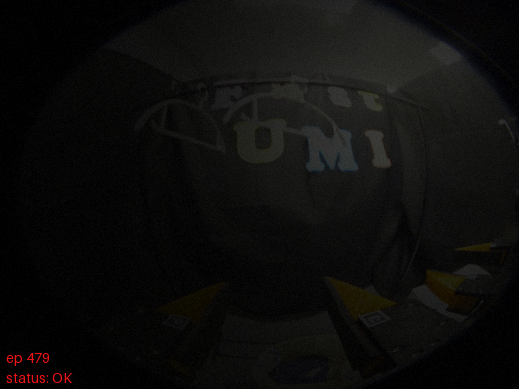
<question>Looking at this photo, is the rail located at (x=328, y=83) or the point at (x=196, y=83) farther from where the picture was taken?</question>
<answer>the point at (x=196, y=83)</answer>
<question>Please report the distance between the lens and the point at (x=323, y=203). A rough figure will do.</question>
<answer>approximately 0.95 meters</answer>
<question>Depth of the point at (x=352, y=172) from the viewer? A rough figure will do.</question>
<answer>approximately 0.94 meters</answer>
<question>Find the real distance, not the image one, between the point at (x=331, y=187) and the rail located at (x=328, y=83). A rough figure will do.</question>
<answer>approximately 0.71 meters</answer>
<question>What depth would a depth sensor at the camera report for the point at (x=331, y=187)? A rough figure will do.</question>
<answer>approximately 0.95 meters</answer>
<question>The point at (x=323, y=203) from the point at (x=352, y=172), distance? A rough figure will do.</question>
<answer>approximately 0.29 meters</answer>
